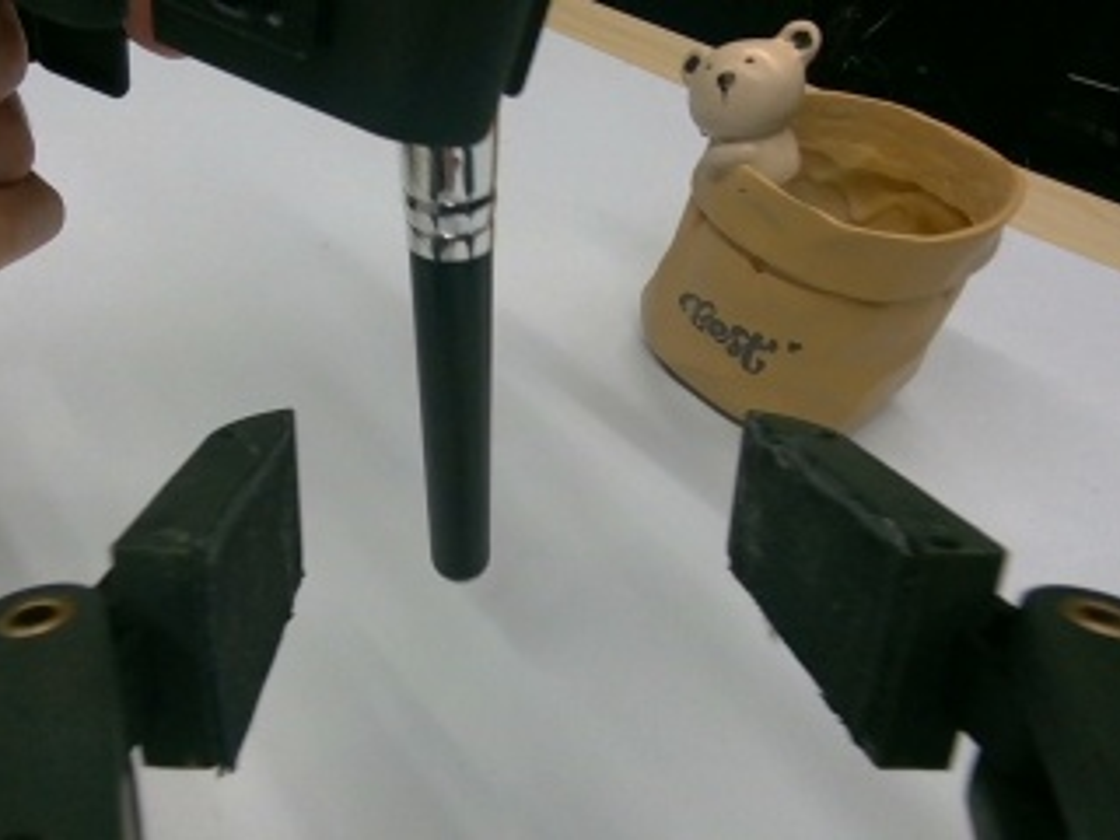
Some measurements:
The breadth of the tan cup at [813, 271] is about 3 inches.
